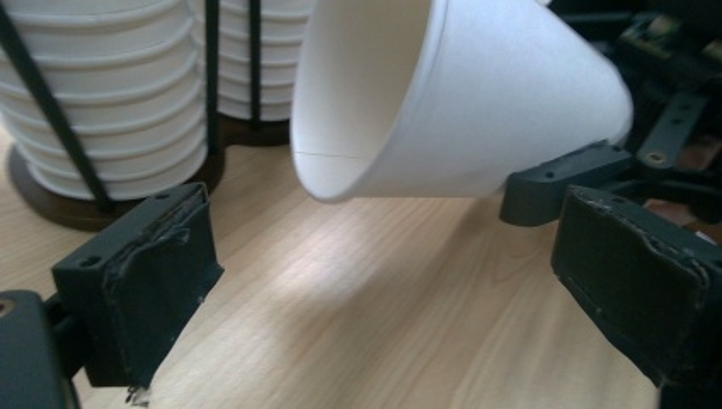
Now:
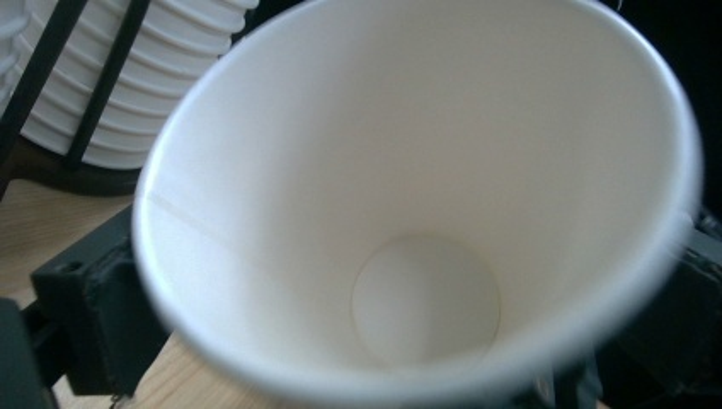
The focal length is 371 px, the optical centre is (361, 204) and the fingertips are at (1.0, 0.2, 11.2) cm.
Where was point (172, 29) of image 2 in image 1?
out of view
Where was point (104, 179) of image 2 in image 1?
[282, 130]
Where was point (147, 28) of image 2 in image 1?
out of view
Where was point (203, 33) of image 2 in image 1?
out of view
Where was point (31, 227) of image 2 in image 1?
[247, 176]
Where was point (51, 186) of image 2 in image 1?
[251, 145]
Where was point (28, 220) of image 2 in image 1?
[244, 172]
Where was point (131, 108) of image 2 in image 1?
[279, 63]
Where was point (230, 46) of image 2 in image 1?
out of view
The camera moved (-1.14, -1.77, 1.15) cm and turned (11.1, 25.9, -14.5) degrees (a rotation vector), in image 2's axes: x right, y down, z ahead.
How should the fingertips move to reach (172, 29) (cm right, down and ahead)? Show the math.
Match in image 1: out of view, so can't triangulate
Depth by eye ≈ 16.8 cm
Right of the camera = (x - centre x) × depth / focal length = (172 - 361) × 16.8 / 371 = -8.6 cm
Down from the camera = (y - centre y) × depth / focal length = (29 - 204) × 16.8 / 371 = -7.9 cm
Offset = (right, down, depth) - fingertips = (-8.6, -7.9, 16.8) - (1.0, 0.2, 11.2) = (-9.6, -8.1, 5.6) cm
Is that point where the fingertips would close? no
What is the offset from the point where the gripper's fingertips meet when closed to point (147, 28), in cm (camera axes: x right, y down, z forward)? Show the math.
Match in image 1: out of view, so can't triangulate
Depth by eye ≈ 16.1 cm
Right of the camera ≈ -9.4 cm
Down from the camera ≈ -7.8 cm
Offset = (right, down, depth) - fingertips = (-9.4, -7.8, 16.1) - (1.0, 0.2, 11.2) = (-10.4, -8.0, 4.9) cm
Is that point where the fingertips would close? no
